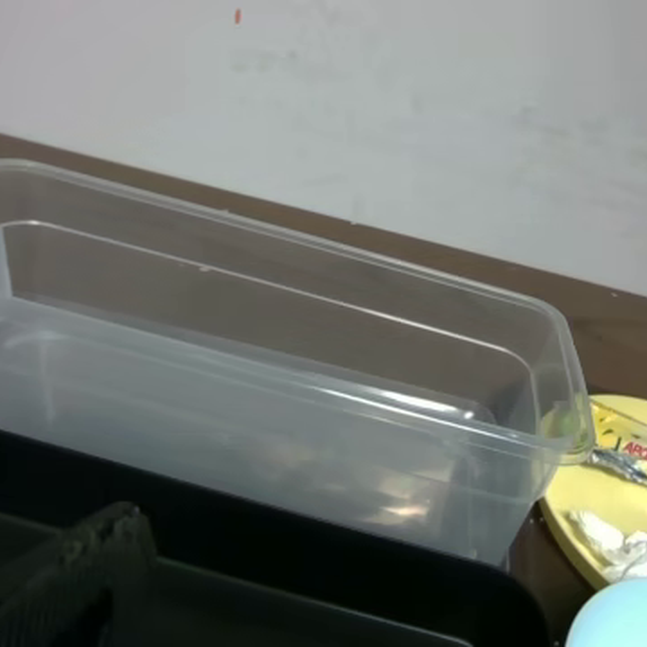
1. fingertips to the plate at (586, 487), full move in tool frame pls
110mm to the right / 170mm down / 201mm forward.
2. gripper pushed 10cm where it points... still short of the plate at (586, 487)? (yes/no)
Yes.
